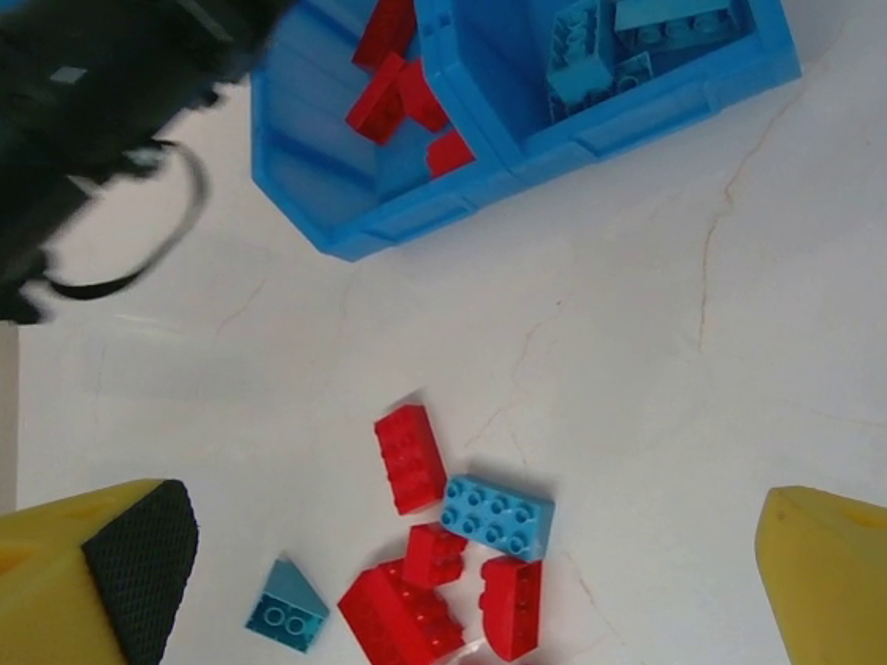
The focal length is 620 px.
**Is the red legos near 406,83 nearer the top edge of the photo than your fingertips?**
yes

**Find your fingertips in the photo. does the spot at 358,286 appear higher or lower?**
higher

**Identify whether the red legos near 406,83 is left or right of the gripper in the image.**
left

